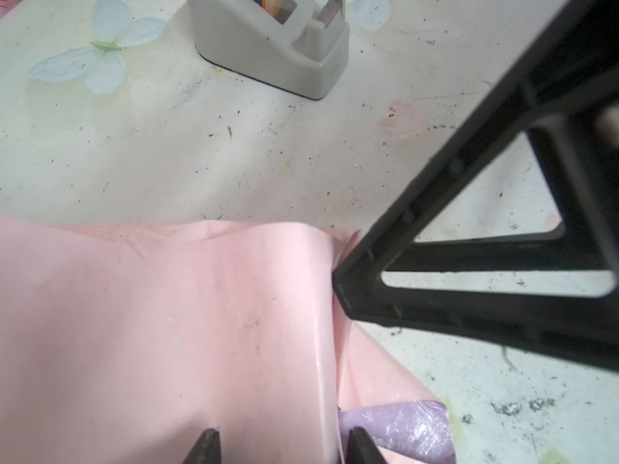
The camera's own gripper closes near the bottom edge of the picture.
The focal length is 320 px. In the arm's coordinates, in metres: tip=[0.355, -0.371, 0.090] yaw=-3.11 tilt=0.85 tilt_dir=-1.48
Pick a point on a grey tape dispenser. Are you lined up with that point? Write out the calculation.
Grey tape dispenser: at (274, 43)
Spot straight below the gripper: (283, 451)
Offset right in the picture: about -0.007 m
Offset up in the picture: about 0.228 m
Picture right, in the arm's axes = (cos(yaw), sin(yaw)) = (cos(-3.11), sin(-3.11)) = (-1.000, -0.032)
Picture up, in the arm's axes = (-sin(yaw), cos(yaw)) = (0.032, -1.000)
Move = offset right * picture right + offset up * picture up = -0.007 * (-1.000, -0.032) + 0.228 * (0.032, -1.000) = (0.014, -0.228) m
Goal = tip + move = (0.355, -0.371) + (0.014, -0.228) = (0.369, -0.599) m
Length of the move = sqrt(0.014^2 + (-0.228)^2) = 0.228 m
Lined up (within 0.02 m)? 0.228 >= 0.02, so no
